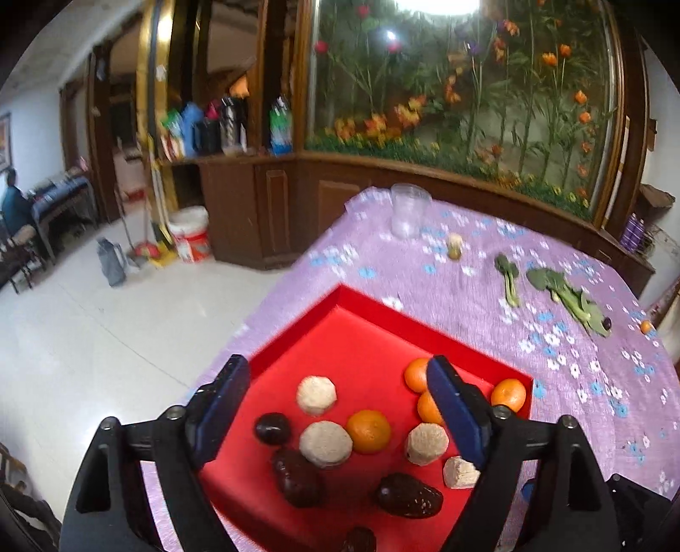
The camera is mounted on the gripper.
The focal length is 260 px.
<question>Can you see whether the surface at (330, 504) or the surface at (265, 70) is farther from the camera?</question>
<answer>the surface at (265, 70)</answer>
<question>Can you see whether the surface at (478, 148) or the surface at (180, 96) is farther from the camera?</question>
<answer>the surface at (180, 96)</answer>
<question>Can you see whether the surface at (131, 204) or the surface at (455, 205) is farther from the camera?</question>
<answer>the surface at (131, 204)</answer>
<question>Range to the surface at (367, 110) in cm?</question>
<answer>about 115.0 cm</answer>
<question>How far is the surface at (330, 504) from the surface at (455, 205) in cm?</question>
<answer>about 133.5 cm</answer>
